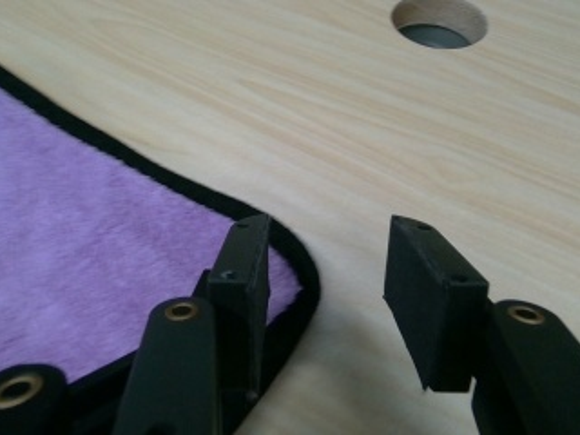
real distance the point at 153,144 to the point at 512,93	162 millimeters.
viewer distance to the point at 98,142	156 millimeters.
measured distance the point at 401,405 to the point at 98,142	144 millimeters.
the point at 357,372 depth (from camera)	118 millimeters.
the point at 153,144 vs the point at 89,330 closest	The point at 89,330.
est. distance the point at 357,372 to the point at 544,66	173 millimeters.
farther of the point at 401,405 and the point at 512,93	The point at 512,93.
